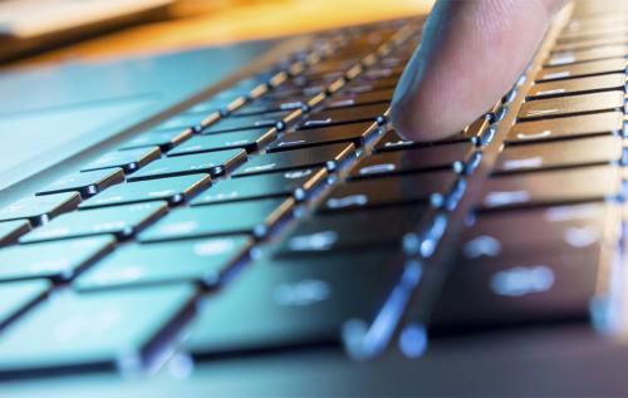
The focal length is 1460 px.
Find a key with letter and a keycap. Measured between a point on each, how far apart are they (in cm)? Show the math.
Key with letter: at (99, 222), depth ≈ 13.8 cm
Keycap: at (294, 304), depth ≈ 10.7 cm
Difference across the image ≈ 2.0 cm
Depth difference = 13.8 - 10.7 = 3.1 cm
Total distance = √(difference across the image² + depth difference²) = √(2.0² + 3.1²) = 3.7 cm
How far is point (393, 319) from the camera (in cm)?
10.4
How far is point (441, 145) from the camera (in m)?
0.147
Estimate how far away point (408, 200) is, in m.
0.126
